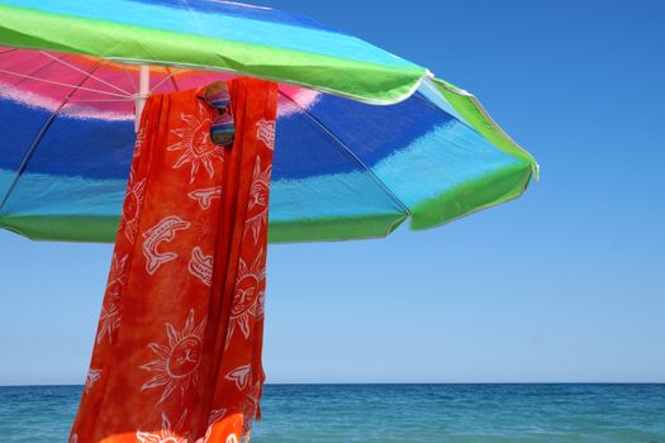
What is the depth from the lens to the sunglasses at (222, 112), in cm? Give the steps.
Edges: (211, 82), (227, 146)
True span parallel to the image plane: about 20.1 cm
Span in pixels = sqrt((227 - 211)^2 + (146 - 82)^2) = 66 px
Focal length: about 820 px
Distance = focal length * true span / span in pixels = 820 * 20.1 / 66 = 249.7 cm
